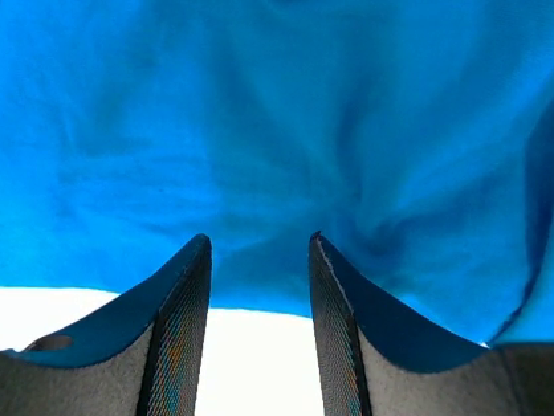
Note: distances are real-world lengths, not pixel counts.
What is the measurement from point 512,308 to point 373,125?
74mm

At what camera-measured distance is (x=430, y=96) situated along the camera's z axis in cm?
15.4

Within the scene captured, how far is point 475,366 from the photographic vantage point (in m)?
0.041

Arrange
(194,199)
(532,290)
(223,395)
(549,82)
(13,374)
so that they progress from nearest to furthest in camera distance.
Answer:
1. (13,374)
2. (549,82)
3. (532,290)
4. (194,199)
5. (223,395)

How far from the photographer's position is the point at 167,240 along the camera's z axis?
0.645ft

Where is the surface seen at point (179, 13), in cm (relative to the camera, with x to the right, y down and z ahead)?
(-3.0, -6.0, 15.5)

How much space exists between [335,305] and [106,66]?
0.112m

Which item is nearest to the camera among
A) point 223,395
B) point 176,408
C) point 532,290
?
point 176,408

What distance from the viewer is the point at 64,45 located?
158mm

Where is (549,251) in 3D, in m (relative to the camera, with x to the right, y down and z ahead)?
(0.080, 0.012, 0.155)

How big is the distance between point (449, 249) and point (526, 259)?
0.075 ft

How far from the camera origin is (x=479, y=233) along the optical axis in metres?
0.165

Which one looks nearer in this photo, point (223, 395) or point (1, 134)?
point (1, 134)

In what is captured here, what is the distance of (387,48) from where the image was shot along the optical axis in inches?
5.97

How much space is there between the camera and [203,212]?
0.616ft

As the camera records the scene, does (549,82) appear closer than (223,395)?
Yes

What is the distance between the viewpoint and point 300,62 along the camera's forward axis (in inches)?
6.22

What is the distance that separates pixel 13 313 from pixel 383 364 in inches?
8.46

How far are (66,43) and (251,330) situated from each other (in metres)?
0.127

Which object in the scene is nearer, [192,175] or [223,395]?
[192,175]

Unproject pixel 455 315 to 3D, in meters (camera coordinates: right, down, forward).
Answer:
(0.059, 0.036, 0.176)

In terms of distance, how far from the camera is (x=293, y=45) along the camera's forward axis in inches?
6.14

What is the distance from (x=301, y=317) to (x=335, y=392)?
0.112 meters
